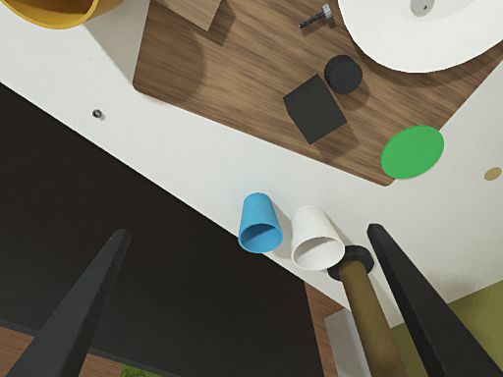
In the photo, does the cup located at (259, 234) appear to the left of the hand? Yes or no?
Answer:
No
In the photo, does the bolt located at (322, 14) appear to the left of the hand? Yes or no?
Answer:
No
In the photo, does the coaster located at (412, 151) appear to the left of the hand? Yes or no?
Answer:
No
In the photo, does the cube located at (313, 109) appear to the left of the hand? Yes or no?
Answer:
No
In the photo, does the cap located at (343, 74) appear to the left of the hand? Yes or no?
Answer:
No
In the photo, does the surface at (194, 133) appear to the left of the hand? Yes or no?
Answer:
Yes
